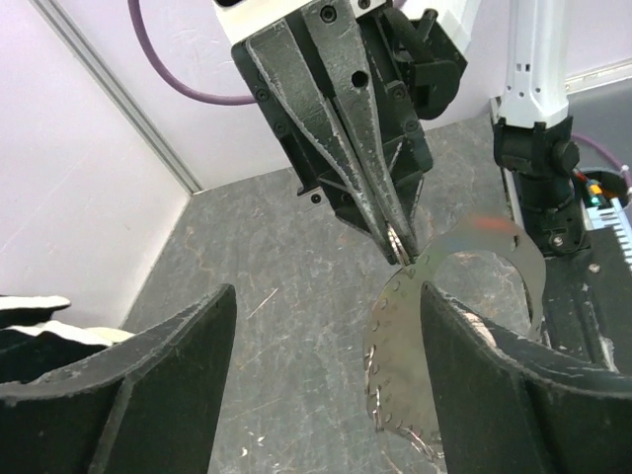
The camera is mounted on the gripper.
Input: Report the depth value at the spot at pixel (82, 100). Give it in centimetres. Tell me briefly.
Output: Around 86.2 cm.
Input: What's the distance between the spot at pixel (82, 100) and the spot at pixel (303, 242)? Give it in centimetres. Tell me briefly.
Output: Estimated: 53.5 cm.
Input: How far is the spot at pixel (307, 283) away from the spot at pixel (414, 346)? Give it in centimetres. Tell me briefly.
Output: 52.0 cm
